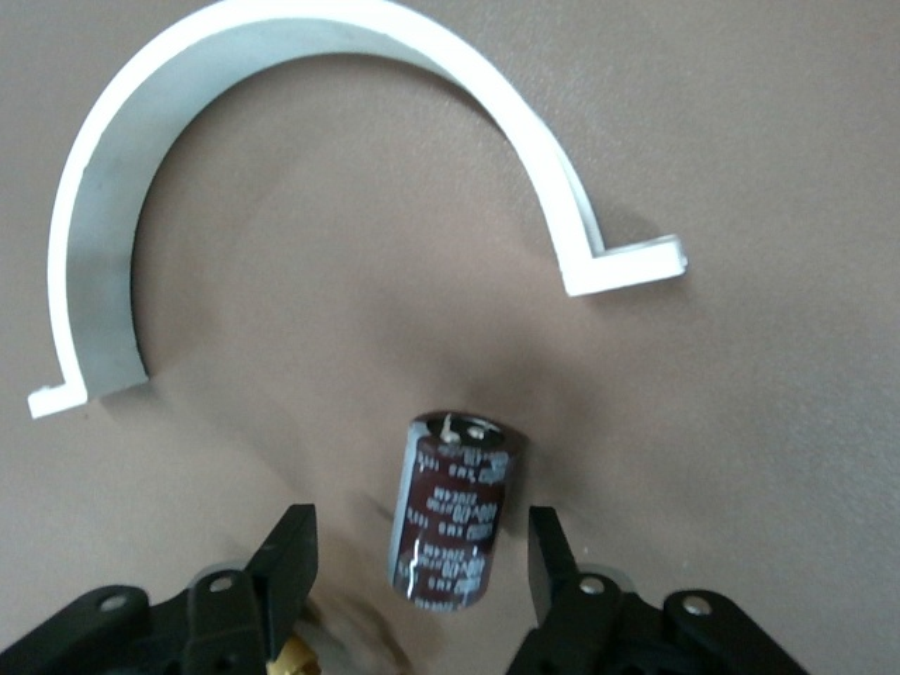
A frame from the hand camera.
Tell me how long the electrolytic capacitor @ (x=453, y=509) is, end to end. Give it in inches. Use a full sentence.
Judging from the image, the electrolytic capacitor @ (x=453, y=509) is about 2.0 inches long.
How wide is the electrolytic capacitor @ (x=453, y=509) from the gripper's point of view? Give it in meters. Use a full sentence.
The real width of the electrolytic capacitor @ (x=453, y=509) is roughly 0.027 meters.
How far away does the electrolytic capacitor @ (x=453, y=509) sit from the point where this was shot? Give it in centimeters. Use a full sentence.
The distance between the lens and the electrolytic capacitor @ (x=453, y=509) is 13.6 centimeters.
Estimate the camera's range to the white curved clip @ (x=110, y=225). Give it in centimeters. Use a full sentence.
Measured from the camera, the white curved clip @ (x=110, y=225) is 16.7 centimeters away.
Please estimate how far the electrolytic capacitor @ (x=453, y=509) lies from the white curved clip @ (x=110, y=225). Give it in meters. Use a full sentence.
From the electrolytic capacitor @ (x=453, y=509) to the white curved clip @ (x=110, y=225) it is 0.136 meters.
